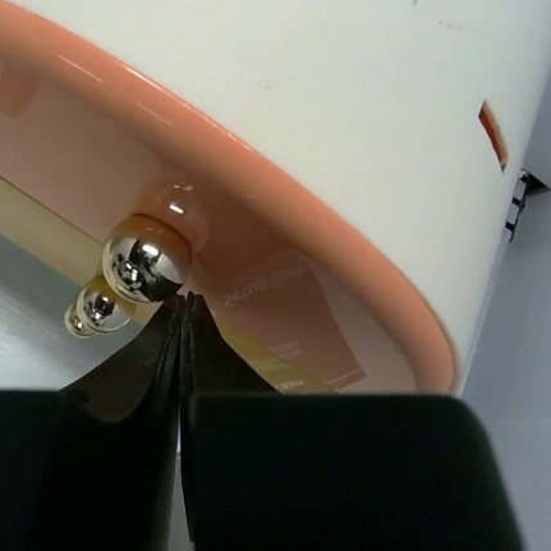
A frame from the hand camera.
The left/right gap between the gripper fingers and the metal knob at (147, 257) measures 0.8 cm left.
